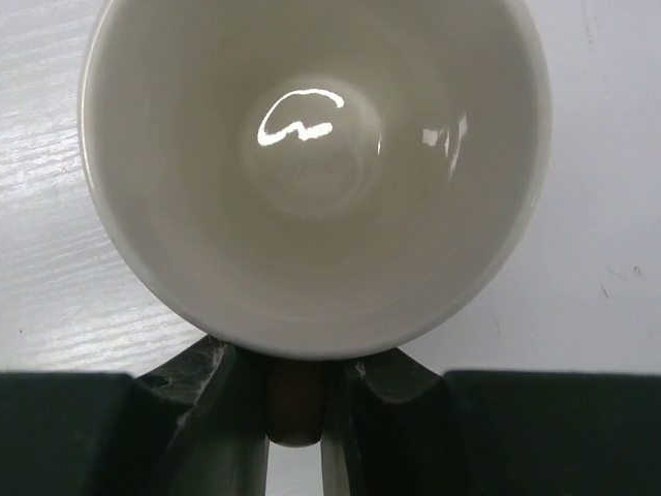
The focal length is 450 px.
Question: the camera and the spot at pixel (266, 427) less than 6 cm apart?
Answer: no

